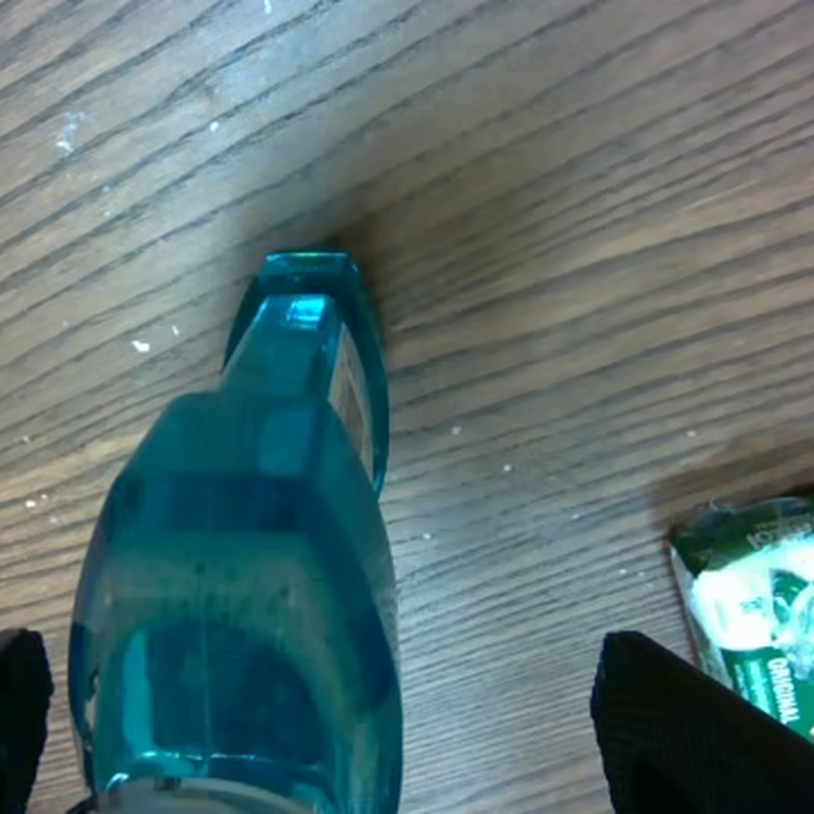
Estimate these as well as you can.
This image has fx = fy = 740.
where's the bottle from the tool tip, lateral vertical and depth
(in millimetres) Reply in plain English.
7 mm to the left, 23 mm up and 18 mm back from the fingertips.

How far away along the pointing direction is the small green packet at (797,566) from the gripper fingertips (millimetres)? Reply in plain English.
Roughly 79 mm.

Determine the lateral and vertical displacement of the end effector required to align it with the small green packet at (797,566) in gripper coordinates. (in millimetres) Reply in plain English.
The alignment correction needed for the small green packet at (797,566) in gripper coordinates is 123 mm to the right and 42 mm down.

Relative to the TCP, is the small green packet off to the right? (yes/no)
yes

